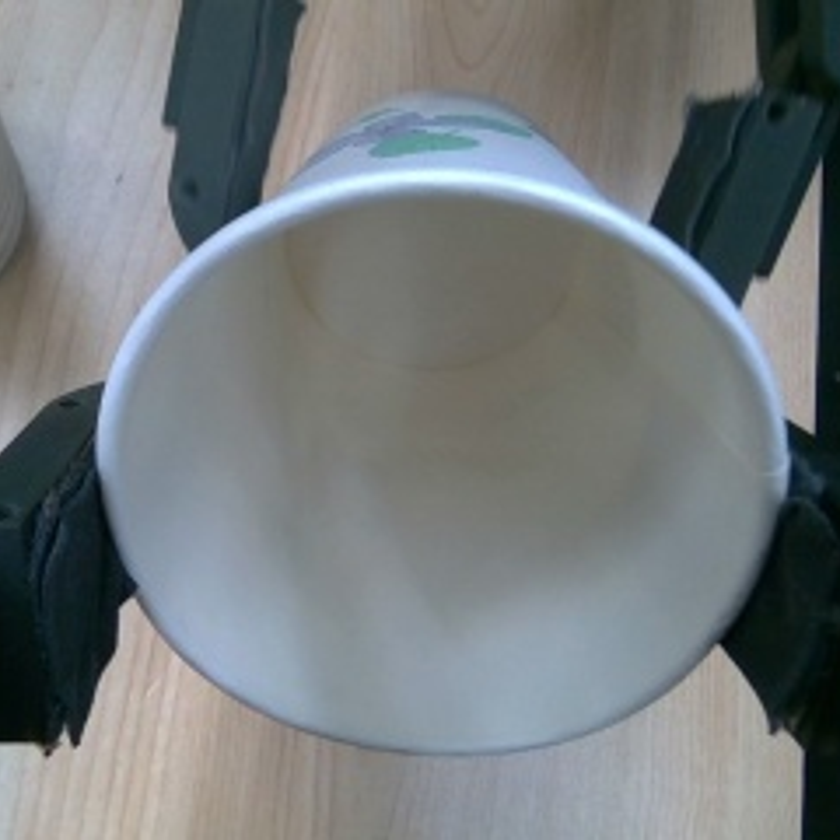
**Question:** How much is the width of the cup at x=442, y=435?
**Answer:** That'd be about 2.7 in.

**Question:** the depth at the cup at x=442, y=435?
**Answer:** The cup at x=442, y=435 sits about 5.4 in away.

